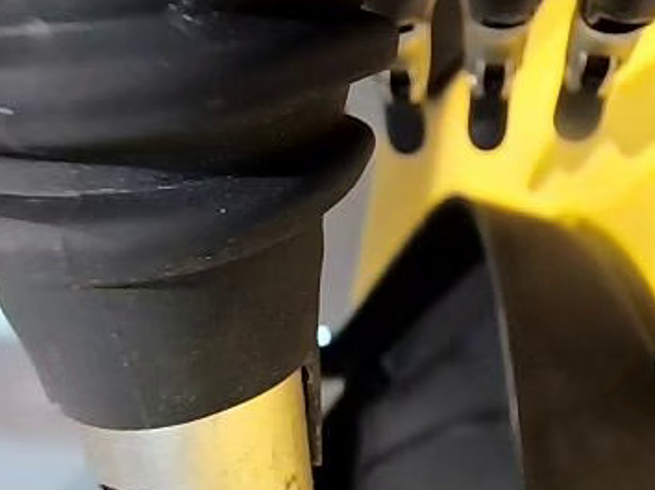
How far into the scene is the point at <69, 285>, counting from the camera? ~7.0 centimeters
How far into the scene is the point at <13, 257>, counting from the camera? ~6.8 centimeters
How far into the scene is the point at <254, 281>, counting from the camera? ~8.0 centimeters
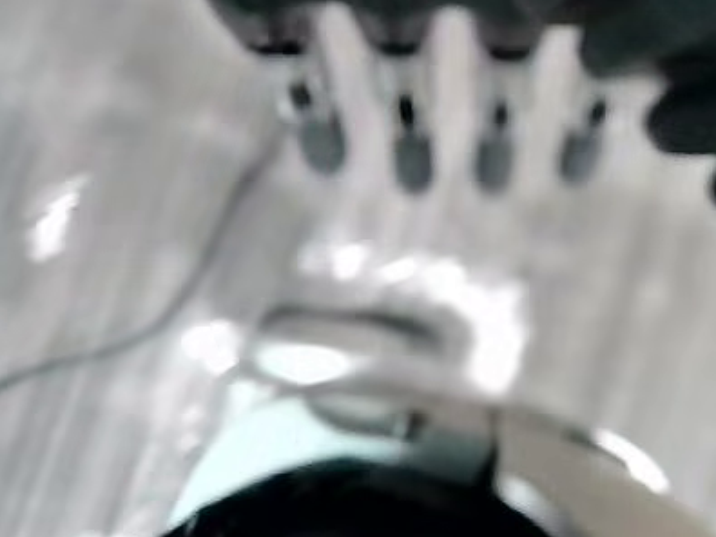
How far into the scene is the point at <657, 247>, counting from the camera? ~59.7 centimeters
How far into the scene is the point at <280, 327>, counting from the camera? ~59.7 centimeters
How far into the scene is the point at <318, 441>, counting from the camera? ~10.8 centimeters
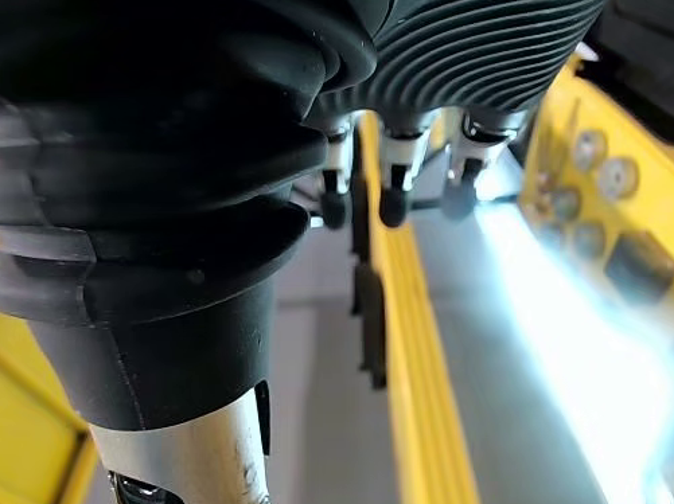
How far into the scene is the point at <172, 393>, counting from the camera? ~7.6 centimeters
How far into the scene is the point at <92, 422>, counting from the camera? ~8.0 centimeters
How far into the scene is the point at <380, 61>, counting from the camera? ~9.4 centimeters
